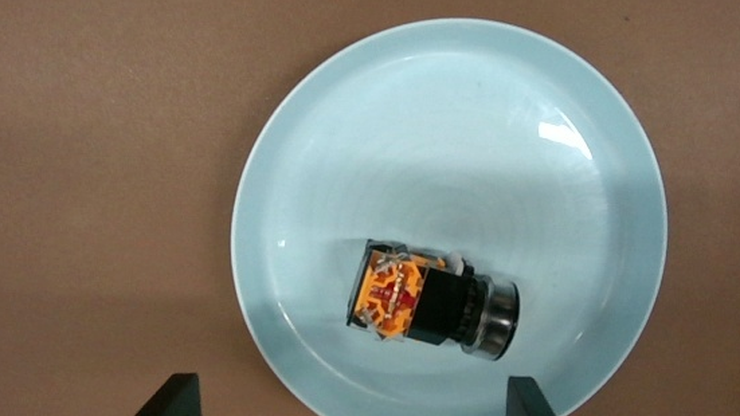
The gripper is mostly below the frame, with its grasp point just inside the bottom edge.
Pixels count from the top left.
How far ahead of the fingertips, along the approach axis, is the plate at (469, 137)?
Approx. 74 millimeters
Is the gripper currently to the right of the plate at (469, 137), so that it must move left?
No
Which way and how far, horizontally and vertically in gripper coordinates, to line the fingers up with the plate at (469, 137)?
47 millimeters right / 87 millimeters up
